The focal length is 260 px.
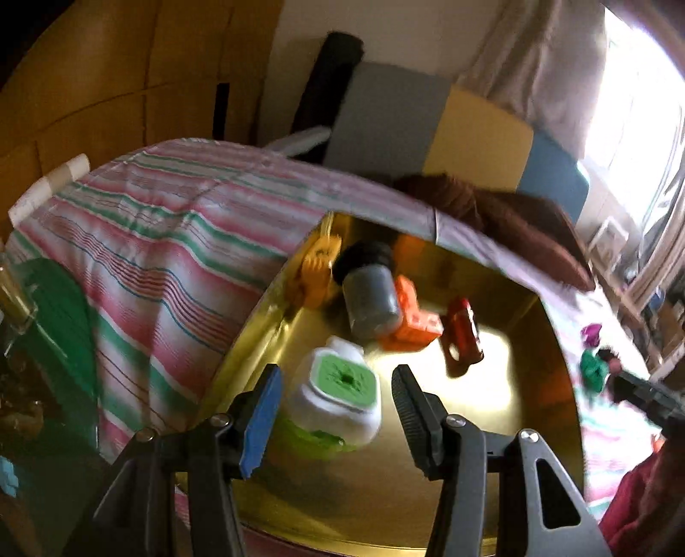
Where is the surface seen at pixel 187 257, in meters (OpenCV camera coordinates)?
(-0.151, -0.042, 0.233)

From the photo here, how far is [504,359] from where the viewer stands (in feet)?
0.79

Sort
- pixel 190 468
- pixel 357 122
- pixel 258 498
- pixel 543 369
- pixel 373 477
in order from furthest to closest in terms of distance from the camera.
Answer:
1. pixel 357 122
2. pixel 543 369
3. pixel 373 477
4. pixel 258 498
5. pixel 190 468

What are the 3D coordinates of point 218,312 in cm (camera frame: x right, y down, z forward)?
(-10.3, 1.1, 21.1)

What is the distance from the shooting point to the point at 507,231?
44.7 centimetres

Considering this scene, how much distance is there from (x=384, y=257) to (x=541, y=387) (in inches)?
8.47

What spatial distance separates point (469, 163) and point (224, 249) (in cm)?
92.4

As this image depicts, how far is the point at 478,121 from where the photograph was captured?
70.9 centimetres

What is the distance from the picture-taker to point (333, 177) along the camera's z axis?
1.506ft

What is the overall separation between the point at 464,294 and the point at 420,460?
0.26 m

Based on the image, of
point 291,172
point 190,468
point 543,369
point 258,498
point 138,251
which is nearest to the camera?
point 190,468

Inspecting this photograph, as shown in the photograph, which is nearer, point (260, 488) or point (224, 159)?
point (260, 488)

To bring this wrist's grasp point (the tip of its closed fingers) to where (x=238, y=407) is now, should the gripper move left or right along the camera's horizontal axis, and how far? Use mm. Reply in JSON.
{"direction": "left", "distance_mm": 35}

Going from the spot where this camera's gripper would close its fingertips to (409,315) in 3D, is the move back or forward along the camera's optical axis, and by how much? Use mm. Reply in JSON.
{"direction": "forward", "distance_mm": 86}

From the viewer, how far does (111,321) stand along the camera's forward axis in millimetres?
164

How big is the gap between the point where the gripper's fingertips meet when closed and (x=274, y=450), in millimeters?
78

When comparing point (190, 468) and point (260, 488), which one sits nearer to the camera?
point (190, 468)

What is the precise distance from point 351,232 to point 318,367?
0.18 m

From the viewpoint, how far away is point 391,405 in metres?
0.19

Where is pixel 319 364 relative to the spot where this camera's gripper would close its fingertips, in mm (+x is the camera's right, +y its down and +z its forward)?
(-9, -1, 4)

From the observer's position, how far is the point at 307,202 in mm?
373

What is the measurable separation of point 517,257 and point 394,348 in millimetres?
409

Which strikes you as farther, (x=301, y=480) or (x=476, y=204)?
(x=476, y=204)

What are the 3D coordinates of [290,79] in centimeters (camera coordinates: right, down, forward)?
(-23.6, -109.2, 96.3)

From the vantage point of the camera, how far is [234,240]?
0.28 m

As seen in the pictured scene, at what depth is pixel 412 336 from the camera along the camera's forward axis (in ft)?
0.72

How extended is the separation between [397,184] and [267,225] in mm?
523
